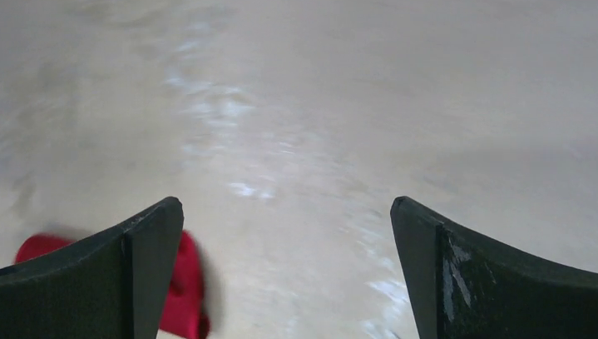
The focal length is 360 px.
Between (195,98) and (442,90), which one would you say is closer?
(442,90)

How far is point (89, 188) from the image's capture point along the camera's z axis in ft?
1.380

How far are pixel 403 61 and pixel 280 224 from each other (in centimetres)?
17.4

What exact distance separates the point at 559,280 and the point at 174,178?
1.162 ft

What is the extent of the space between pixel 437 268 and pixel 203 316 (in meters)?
0.309

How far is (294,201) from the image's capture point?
1.066 ft

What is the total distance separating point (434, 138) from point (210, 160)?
0.675ft

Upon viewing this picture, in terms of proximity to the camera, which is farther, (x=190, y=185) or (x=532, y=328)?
(x=190, y=185)

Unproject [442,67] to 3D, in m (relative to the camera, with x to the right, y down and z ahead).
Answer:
(0.107, -0.077, 0.272)

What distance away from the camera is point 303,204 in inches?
12.66

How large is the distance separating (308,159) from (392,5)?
140 mm

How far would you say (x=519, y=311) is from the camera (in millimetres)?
69

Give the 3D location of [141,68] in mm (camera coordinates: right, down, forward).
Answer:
(-168, -107, 379)

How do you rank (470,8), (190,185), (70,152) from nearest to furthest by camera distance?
1. (470,8)
2. (190,185)
3. (70,152)

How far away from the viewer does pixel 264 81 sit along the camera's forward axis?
0.327 metres

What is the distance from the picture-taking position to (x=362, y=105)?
0.972 feet

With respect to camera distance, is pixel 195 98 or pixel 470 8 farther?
pixel 195 98

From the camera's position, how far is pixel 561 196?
25.1cm

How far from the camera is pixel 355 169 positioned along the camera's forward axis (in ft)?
0.994

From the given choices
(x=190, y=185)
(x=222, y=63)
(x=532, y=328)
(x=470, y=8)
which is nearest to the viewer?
(x=532, y=328)

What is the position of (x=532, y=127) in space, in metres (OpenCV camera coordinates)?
(0.163, -0.030, 0.254)

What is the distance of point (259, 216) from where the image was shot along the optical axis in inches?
13.33

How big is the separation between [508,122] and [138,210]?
36.2cm
